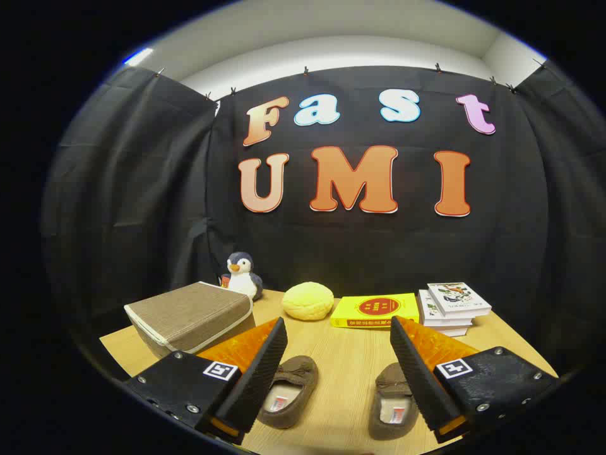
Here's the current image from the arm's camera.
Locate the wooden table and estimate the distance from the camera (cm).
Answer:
[344, 351], 43.0 cm
